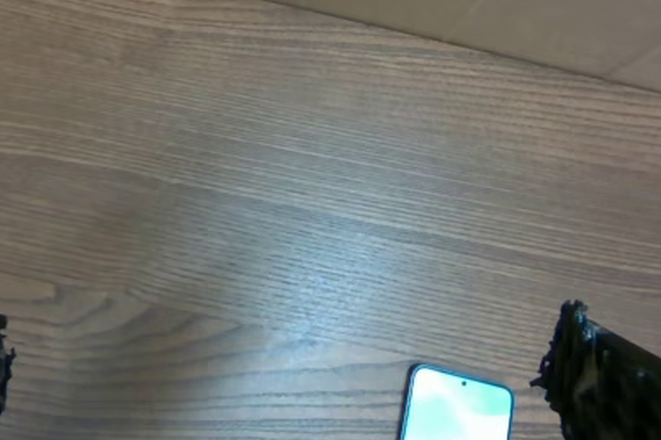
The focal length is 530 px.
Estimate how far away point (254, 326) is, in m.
0.38
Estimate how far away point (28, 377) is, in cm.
35.7
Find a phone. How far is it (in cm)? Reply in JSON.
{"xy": [458, 411], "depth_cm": 37.1}
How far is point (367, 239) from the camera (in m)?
0.40
